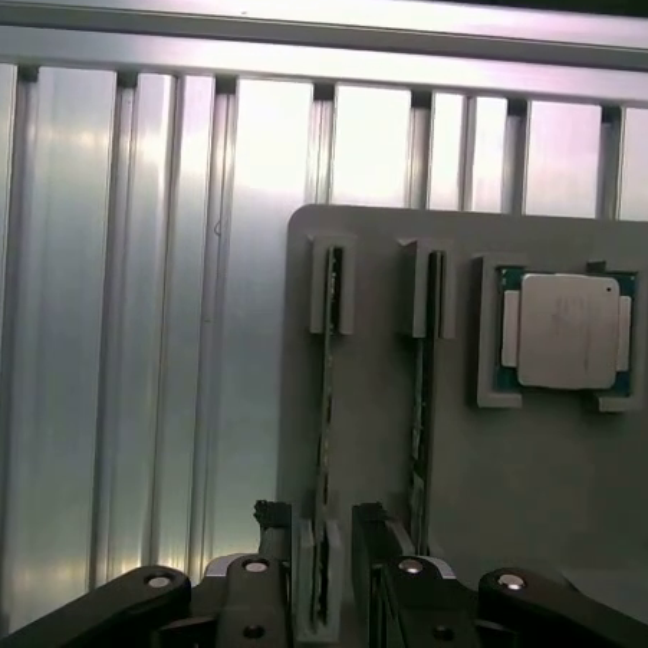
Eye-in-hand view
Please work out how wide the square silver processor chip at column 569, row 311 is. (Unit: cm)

3.8 centimetres

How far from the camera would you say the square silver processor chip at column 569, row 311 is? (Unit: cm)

21.1 centimetres

